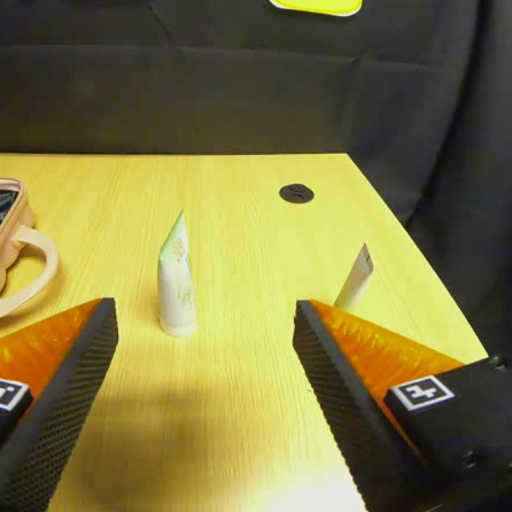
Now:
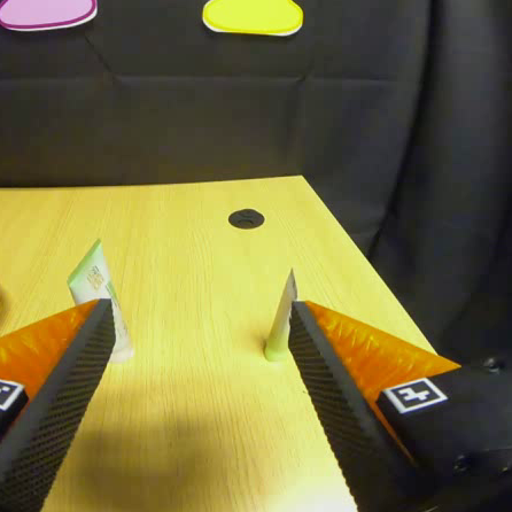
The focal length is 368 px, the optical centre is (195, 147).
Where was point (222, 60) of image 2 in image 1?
[282, 36]
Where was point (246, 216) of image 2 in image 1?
[296, 190]
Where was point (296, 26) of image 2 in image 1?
[356, 8]
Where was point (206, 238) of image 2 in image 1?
[257, 211]
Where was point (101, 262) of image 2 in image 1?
[183, 233]
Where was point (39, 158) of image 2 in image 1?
[90, 126]
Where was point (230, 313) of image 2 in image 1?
[287, 288]
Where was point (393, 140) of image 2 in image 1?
[435, 126]
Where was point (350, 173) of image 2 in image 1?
[392, 156]
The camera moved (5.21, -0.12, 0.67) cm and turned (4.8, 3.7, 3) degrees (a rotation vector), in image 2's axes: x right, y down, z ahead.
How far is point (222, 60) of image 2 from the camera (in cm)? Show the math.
In image 1: (282, 36)
Lens distortion: too large to triangulate
Estimated depth ≈ 57.2 cm
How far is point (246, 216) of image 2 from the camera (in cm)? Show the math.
In image 1: (296, 190)
Lens distortion: too large to triangulate
Estimated depth ≈ 57.8 cm
